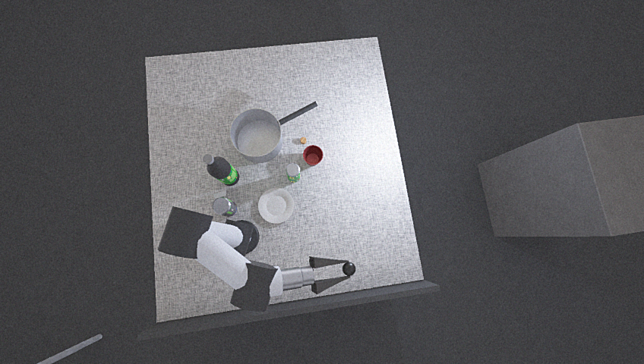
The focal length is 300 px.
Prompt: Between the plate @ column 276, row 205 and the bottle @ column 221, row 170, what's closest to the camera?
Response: Closer: the bottle

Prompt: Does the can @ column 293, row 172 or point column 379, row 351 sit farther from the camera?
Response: Farther: point column 379, row 351

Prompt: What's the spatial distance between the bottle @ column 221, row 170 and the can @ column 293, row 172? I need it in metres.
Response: roughly 0.26m

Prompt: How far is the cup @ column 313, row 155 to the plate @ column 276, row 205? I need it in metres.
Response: Just about 0.27m.

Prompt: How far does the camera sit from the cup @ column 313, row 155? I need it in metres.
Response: It's 1.28m away.

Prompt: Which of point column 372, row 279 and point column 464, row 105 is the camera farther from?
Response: The farther one is point column 464, row 105.

